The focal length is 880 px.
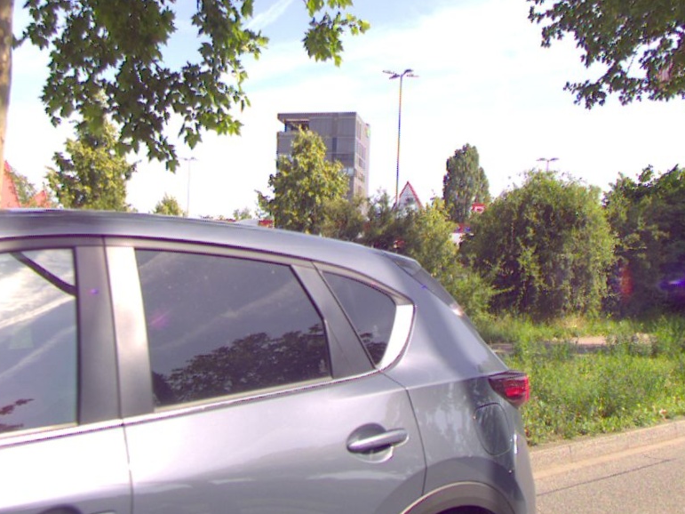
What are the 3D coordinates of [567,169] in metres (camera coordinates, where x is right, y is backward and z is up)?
(5.64, -23.16, 2.12)

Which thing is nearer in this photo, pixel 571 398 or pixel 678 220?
pixel 571 398

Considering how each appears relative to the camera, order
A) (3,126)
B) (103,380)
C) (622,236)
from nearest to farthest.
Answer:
(103,380), (3,126), (622,236)

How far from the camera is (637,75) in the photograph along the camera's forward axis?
60.1 ft

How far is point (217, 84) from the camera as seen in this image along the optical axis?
7.99 metres

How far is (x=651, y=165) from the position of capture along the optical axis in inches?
1258

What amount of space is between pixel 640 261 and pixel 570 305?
4653 mm

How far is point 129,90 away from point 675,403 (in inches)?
254

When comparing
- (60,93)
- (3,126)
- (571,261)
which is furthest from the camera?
(571,261)

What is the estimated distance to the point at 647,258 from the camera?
2716 cm

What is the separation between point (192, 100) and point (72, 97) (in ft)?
5.99

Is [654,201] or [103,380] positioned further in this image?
[654,201]

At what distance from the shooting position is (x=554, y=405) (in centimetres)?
867

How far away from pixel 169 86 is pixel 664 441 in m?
5.76

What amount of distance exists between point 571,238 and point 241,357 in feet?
69.4

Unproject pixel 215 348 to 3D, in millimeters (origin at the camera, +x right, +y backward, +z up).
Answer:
(-486, -3297, -332)

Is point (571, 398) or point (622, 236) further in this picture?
point (622, 236)

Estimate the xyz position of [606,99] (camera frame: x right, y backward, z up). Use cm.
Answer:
(486, -1707, 281)

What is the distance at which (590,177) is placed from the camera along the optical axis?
23.4 m

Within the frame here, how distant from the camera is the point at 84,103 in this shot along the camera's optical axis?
910 cm

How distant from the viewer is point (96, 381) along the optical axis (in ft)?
11.7

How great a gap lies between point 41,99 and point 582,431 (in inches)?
254

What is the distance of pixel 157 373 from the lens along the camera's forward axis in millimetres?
3571
